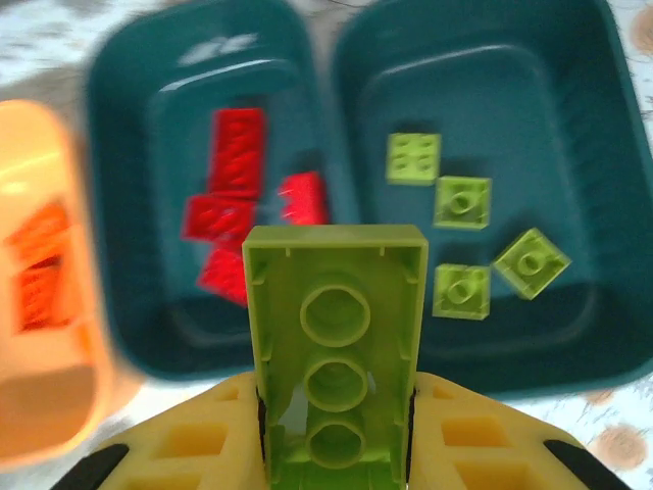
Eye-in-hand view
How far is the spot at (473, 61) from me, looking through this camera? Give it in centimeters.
Approximately 28.8 centimeters
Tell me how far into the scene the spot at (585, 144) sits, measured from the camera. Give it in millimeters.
Approximately 254 millimeters
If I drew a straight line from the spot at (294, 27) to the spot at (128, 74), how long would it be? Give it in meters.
Approximately 0.129 meters
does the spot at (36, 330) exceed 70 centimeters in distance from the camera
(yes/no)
No
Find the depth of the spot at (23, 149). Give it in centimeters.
Approximately 32.3 centimeters
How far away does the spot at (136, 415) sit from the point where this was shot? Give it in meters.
Approximately 0.309 meters
